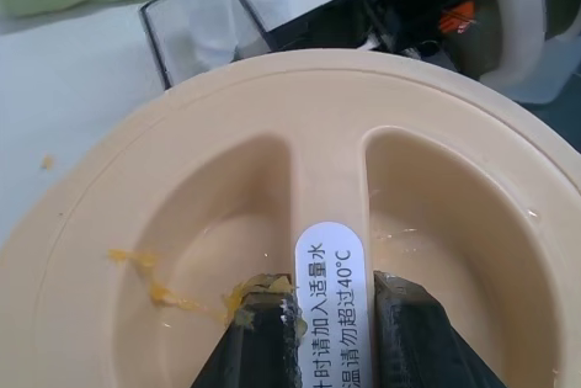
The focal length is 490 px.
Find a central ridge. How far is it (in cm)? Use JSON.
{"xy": [328, 189], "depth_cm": 10.2}
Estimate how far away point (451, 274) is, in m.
0.12
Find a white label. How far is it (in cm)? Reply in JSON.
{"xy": [330, 335], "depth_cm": 8.6}
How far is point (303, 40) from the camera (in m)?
0.22
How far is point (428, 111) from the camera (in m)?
0.12
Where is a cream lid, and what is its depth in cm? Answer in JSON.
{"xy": [505, 261], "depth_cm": 10.9}
